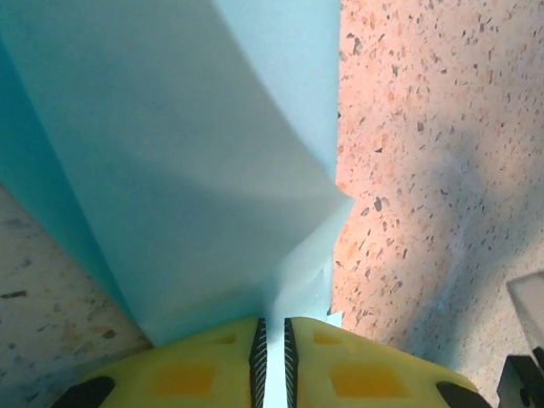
Question: Say whether point (374, 80) sits closer to the lens than point (179, 210) does. True or false?
Answer: False.

Question: Say whether point (434, 388) sits closer to the lens than point (360, 171) does. True or false?
Answer: True.

Question: Say whether point (496, 359) sits closer to the lens than the paper at (195, 144) does. True or false?
Answer: False.

Question: Quick one: depth of point (144, 341)? Spell it out.
Answer: Eight centimetres.

Question: the depth at point (144, 123)? Spell it out.
Answer: Six centimetres.

